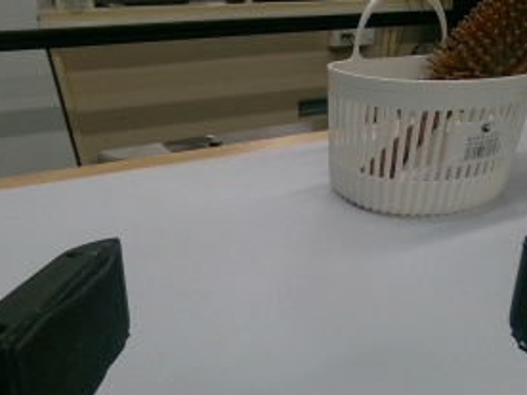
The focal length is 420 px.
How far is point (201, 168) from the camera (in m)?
0.42
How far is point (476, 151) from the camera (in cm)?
29.1
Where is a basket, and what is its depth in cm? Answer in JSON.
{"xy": [422, 132], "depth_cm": 28.2}
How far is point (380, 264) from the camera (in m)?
0.26
